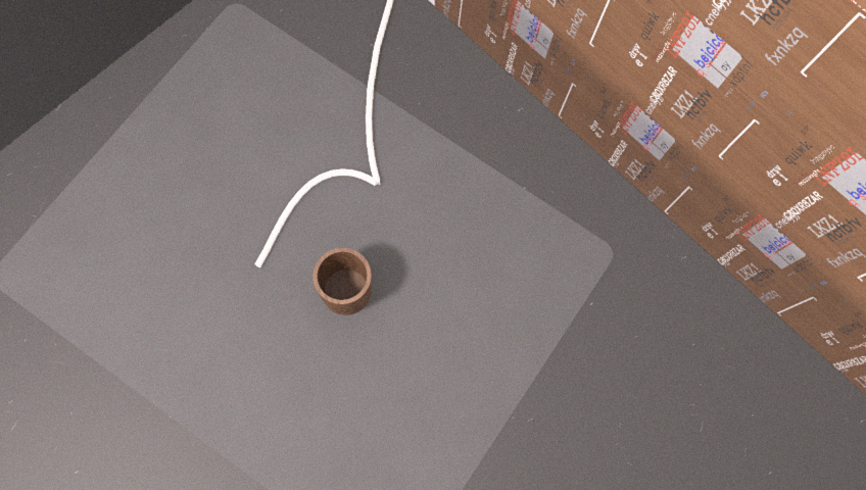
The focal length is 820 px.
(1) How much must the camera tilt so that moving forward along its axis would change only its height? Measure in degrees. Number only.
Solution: 16
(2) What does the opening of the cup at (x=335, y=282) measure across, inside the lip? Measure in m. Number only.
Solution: 0.04
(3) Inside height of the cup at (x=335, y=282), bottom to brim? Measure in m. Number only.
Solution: 0.06
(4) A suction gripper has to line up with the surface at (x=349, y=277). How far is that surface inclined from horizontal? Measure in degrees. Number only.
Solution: 0
